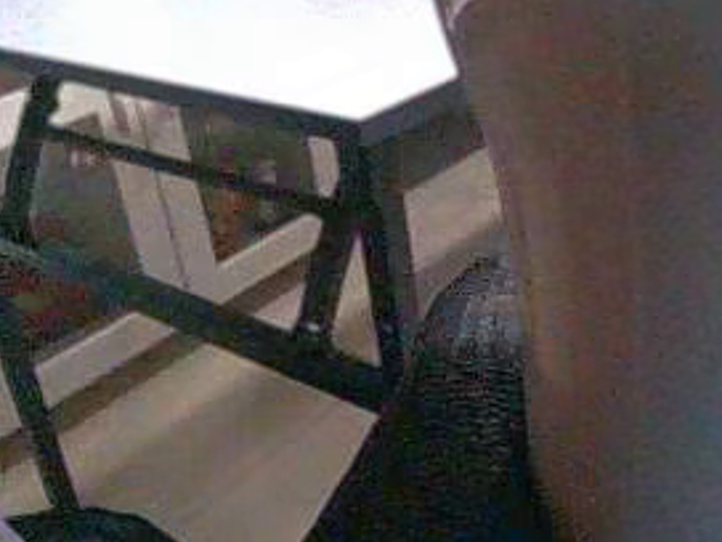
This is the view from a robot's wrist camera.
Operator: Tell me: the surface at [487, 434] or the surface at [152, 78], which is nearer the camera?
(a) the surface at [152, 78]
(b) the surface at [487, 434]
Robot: b
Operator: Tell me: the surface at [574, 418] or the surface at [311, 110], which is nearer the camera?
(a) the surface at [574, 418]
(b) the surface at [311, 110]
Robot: a
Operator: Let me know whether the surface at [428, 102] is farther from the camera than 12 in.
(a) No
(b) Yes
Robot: b
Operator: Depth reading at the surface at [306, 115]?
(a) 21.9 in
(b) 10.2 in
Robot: a
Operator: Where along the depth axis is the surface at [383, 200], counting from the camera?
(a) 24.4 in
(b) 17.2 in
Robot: a
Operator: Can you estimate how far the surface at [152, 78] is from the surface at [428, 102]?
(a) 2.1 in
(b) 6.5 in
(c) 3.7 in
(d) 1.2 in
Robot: b
